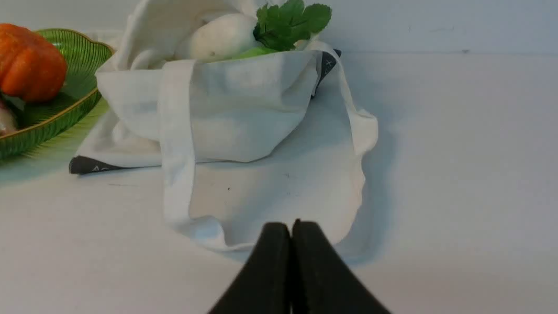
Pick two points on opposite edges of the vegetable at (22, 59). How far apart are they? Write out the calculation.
True size ≈ 6.7 cm
Opposite edges: (6, 94), (35, 33)
Apparent size = √((35 - 6)² + (94 - 33)²) = 68 px
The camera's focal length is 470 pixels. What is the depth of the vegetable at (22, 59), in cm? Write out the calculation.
Depth = focal length × true size / apparent size = 470 × 6.7 / 68 = 46.3 cm
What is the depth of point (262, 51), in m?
0.426
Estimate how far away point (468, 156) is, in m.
0.393
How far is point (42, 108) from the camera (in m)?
0.466
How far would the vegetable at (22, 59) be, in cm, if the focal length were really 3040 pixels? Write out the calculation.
Depth = focal length × true size / apparent size = 3040 × 6.7 / 68 = 299.5 cm
